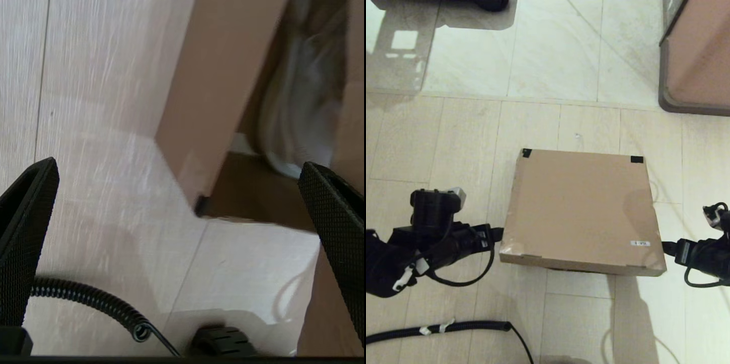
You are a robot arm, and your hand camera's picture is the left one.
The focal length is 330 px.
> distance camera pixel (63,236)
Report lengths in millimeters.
329 millimeters
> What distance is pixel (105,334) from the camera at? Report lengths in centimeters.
43.3 centimeters
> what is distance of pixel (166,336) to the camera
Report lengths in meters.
0.476 meters
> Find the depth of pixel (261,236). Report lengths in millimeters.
436 millimeters
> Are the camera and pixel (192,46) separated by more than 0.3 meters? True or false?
false
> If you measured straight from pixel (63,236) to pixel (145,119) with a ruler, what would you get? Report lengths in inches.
5.8 inches
